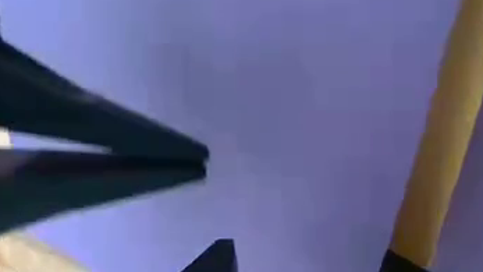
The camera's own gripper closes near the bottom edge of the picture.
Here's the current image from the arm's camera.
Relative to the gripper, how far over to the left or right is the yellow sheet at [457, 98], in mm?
Right: 32 mm.

